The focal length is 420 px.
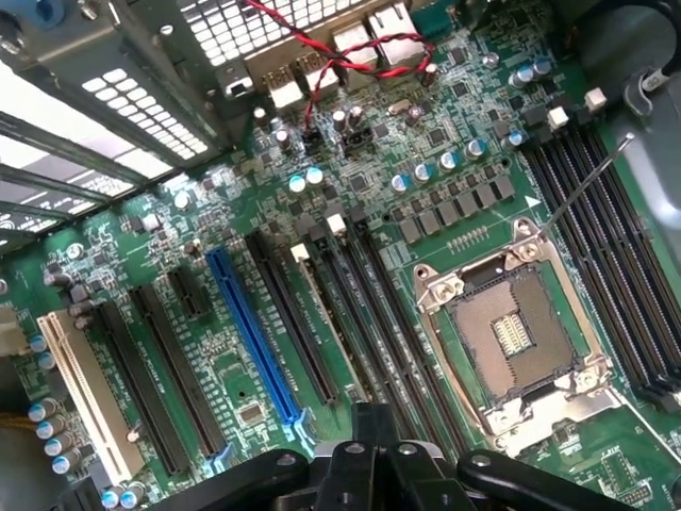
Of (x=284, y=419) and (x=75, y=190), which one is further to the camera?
(x=284, y=419)

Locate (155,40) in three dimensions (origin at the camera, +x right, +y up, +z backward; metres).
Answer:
(-0.057, 0.068, -0.129)

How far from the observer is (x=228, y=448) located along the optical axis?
203 mm

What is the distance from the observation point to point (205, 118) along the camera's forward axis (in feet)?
0.564

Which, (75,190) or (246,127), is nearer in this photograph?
(75,190)

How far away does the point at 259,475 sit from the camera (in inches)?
3.40

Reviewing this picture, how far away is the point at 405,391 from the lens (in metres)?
0.207

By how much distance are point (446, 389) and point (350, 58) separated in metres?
0.163

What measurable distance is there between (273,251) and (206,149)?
5.7cm

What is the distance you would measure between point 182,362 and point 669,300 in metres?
0.245

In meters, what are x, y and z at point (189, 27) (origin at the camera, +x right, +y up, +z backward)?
(-0.051, 0.080, -0.141)

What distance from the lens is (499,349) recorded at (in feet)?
0.682

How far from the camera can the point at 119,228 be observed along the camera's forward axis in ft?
0.682

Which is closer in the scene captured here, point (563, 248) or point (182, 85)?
point (182, 85)

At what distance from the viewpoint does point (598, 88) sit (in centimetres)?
19.3

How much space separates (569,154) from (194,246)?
7.57 inches

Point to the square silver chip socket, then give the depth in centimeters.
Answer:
(511, 335), 21.0 centimeters

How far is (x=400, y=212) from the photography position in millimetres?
209
